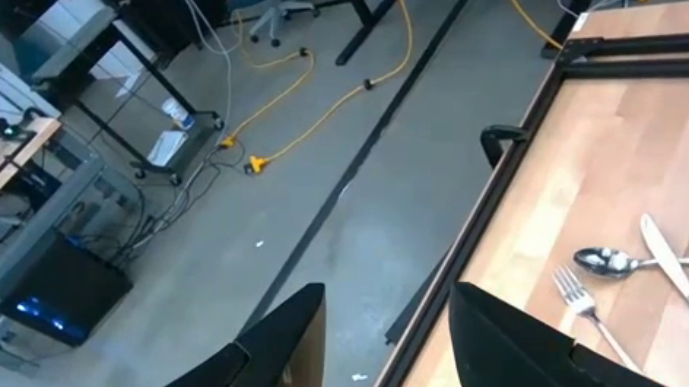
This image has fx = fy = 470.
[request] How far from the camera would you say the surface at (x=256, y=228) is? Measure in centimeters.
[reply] Around 243.5 cm
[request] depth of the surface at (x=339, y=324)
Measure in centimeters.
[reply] Around 178.1 cm
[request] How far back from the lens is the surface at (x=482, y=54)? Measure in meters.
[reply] Around 2.439 m
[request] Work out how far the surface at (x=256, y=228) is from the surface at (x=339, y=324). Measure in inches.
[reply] Around 33.4 in
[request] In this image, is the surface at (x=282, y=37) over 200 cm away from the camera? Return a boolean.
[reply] True
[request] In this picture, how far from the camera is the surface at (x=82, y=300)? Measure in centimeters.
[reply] Around 250.1 cm
